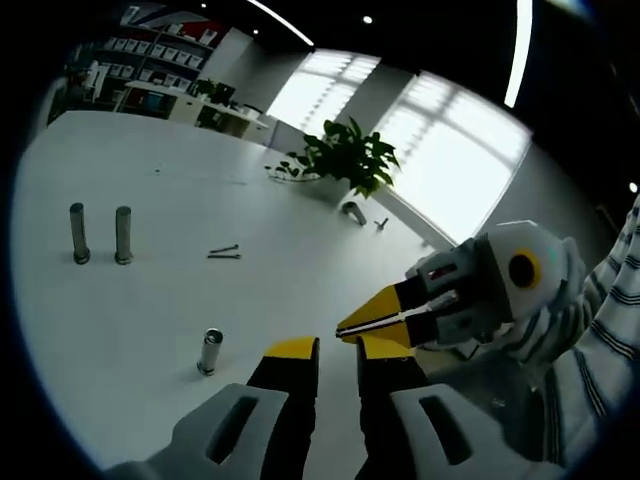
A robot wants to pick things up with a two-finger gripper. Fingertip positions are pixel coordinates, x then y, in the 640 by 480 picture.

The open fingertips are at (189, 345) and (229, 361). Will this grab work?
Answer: Yes

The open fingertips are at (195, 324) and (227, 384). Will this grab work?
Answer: Yes

